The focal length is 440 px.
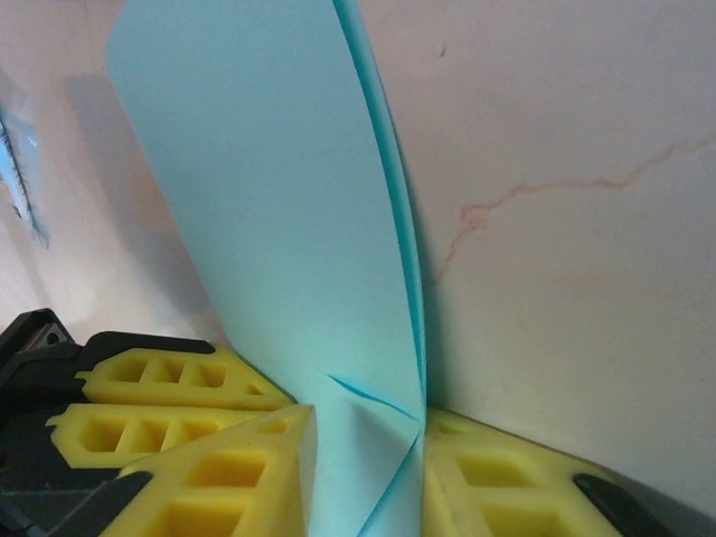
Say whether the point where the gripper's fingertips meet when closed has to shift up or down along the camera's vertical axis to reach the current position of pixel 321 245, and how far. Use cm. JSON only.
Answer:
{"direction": "up", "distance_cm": 3.9}

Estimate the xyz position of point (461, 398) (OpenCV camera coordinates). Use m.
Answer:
(0.020, 0.025, 0.083)

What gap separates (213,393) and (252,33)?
0.320 ft

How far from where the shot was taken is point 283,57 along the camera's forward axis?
0.083 m

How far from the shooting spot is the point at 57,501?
9.9 centimetres

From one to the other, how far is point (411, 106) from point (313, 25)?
0.080 ft

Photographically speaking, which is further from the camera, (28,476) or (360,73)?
(28,476)

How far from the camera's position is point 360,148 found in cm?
7.8

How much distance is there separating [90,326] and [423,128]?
446 millimetres

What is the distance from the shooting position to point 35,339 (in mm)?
159

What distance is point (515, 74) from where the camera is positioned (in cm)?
5.5

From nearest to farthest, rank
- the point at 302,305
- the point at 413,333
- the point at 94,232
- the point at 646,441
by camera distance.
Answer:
the point at 646,441 < the point at 413,333 < the point at 302,305 < the point at 94,232

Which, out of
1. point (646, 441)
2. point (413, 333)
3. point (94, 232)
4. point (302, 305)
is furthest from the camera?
point (94, 232)

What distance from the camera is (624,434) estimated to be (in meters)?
0.061

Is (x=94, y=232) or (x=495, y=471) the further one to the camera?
(x=94, y=232)

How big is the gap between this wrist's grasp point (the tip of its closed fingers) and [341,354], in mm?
17

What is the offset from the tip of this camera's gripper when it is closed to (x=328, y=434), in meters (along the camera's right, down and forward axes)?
(-0.009, 0.012, 0.026)

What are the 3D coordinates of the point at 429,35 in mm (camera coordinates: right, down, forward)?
(10, -33, 62)

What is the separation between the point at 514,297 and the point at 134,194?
0.167 meters

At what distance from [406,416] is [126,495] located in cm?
5.3

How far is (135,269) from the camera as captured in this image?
0.221 meters

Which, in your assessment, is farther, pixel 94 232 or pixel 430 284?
pixel 94 232

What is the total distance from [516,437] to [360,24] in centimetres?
7.3

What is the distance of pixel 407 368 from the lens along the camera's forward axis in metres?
0.087

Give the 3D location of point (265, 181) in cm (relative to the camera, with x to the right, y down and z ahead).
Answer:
(-2.1, -2.0, 10.2)

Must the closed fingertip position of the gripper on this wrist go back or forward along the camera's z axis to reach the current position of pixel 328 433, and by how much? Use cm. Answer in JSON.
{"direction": "forward", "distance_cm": 2.6}

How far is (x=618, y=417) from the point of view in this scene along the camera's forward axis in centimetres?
6.1
